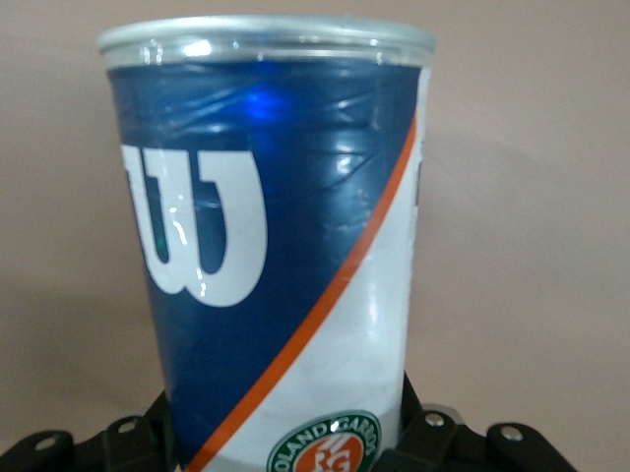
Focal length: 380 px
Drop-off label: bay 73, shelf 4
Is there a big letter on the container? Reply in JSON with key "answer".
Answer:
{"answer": "yes"}
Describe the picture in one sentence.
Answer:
A blue and white can with a large white W, an orange stripe and a round green-edged logo stands in front of a plain beige background, with black gripper parts at the bottom.
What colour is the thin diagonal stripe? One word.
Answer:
Orange
Not the pixel distance, the real one: how far is the spot at (455, 77) from the can located at (281, 247), in m?
Answer:
0.147m
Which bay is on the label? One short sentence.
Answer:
The label says bay 73.
